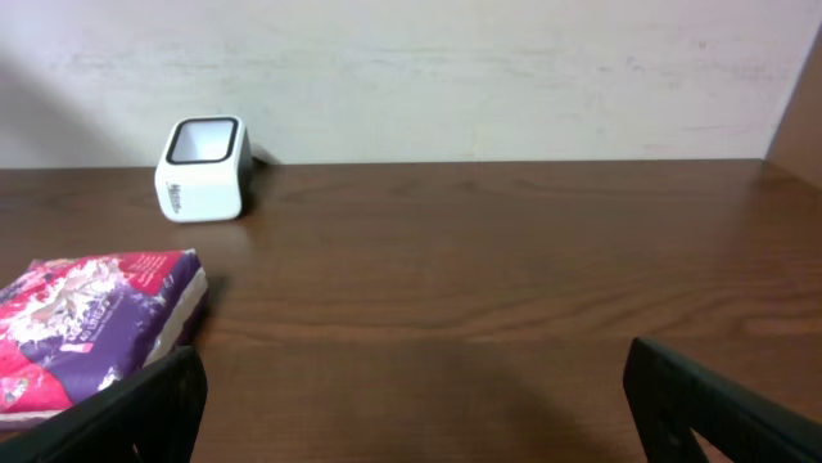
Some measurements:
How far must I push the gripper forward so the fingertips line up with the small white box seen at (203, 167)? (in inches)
14.3

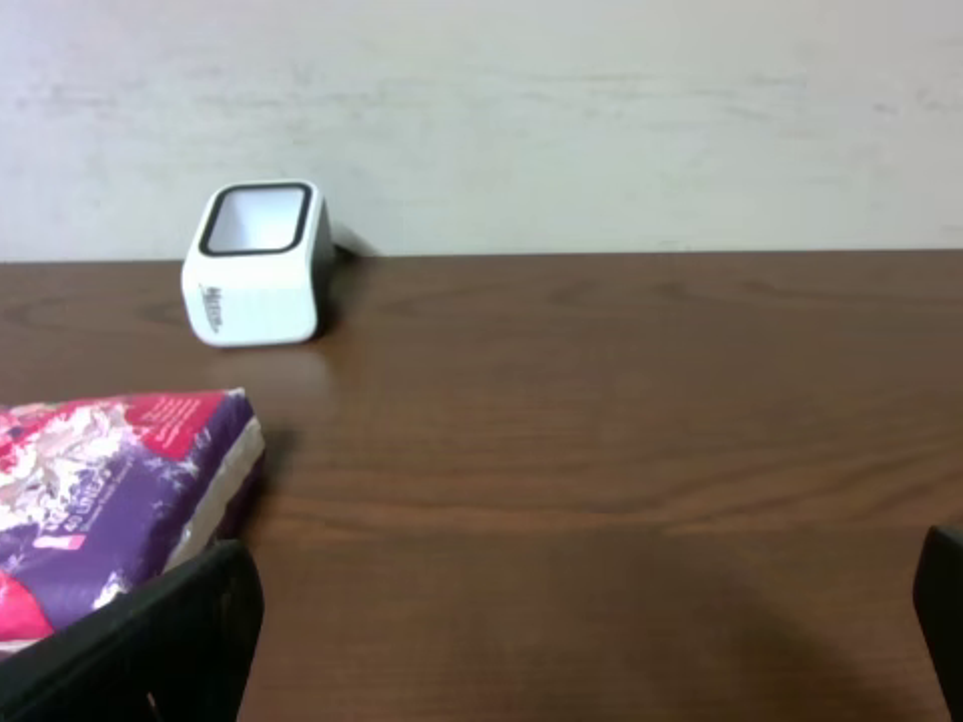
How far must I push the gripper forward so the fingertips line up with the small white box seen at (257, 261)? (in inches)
14.3

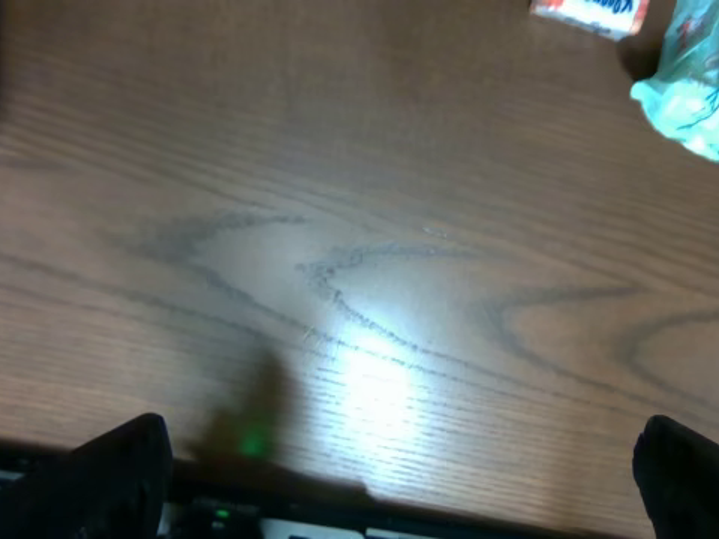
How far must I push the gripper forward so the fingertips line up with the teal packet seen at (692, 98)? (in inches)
7.2

